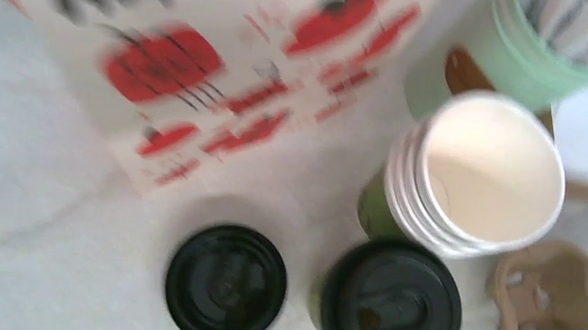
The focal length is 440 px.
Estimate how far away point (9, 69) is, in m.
0.355
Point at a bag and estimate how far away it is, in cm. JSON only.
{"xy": [227, 47], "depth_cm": 19.3}
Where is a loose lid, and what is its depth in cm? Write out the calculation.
Pixel: (225, 284)
Opposite edges: (165, 285), (286, 285)
Apparent span = 286 - 165 = 121 px
Real span ≈ 8.8 cm
Depth = focal length * real span / apparent span = 440 * 8.8 / 121 = 32.0 cm
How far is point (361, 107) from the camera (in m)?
0.411
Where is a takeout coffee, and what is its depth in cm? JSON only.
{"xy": [390, 310], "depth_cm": 25.4}
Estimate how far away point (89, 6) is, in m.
0.132
